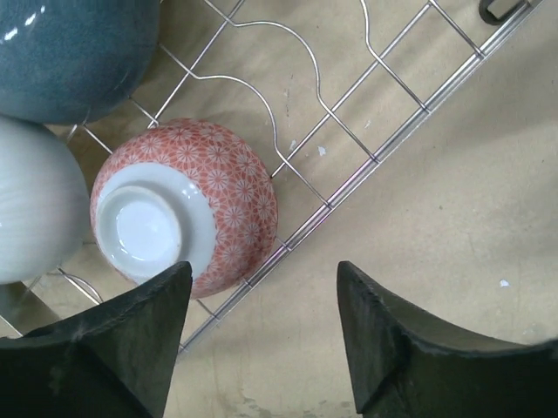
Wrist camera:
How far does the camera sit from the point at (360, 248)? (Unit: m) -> ~0.258 metres
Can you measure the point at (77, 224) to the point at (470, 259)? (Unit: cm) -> ~27.9 centimetres
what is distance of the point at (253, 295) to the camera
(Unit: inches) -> ~11.1 inches
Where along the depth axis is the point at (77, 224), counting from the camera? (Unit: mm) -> ~229 millimetres
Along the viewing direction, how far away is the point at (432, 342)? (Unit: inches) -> ~2.5 inches
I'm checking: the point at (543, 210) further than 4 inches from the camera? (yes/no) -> yes
